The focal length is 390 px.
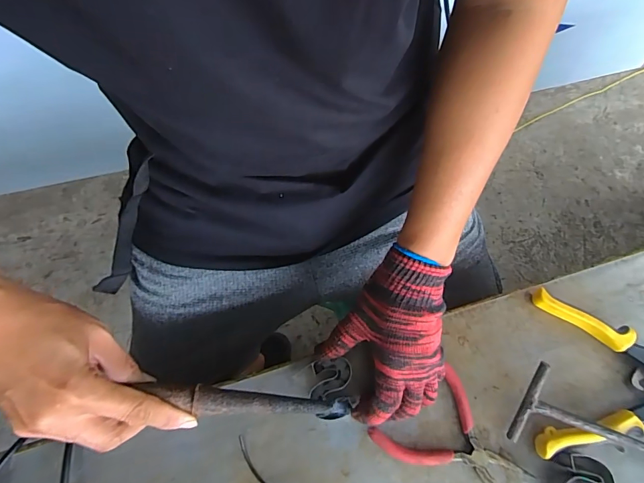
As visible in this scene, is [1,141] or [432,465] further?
[1,141]

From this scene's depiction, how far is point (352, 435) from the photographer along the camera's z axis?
0.396 meters

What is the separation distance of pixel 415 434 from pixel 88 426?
277mm

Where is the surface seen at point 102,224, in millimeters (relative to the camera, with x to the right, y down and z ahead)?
(-680, -64, 1296)

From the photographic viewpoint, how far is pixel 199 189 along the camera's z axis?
1.305 ft

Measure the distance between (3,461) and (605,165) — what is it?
1691 mm

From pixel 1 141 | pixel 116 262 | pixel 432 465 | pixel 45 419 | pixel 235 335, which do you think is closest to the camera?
pixel 45 419

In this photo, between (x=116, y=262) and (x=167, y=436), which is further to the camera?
(x=116, y=262)

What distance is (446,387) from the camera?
406mm

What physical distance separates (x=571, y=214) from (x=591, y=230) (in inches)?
3.15

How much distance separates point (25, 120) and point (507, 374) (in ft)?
4.376

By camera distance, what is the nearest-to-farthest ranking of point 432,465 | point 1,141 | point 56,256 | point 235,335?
point 432,465 → point 235,335 → point 1,141 → point 56,256

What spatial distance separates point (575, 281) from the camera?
0.432 metres

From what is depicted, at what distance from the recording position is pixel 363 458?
38.9 centimetres

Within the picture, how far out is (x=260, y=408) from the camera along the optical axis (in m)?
0.343

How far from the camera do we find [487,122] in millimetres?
300

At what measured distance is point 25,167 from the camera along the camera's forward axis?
1155 millimetres

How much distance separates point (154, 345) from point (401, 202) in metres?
0.331

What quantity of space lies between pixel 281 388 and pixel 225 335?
0.120 meters

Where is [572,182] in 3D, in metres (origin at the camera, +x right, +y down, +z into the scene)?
(0.901, -0.213, 1.306)

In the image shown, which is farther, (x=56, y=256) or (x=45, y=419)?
(x=56, y=256)

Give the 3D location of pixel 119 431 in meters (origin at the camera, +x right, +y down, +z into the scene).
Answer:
(-0.152, 0.143, 0.332)

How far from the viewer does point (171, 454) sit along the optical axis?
397 millimetres
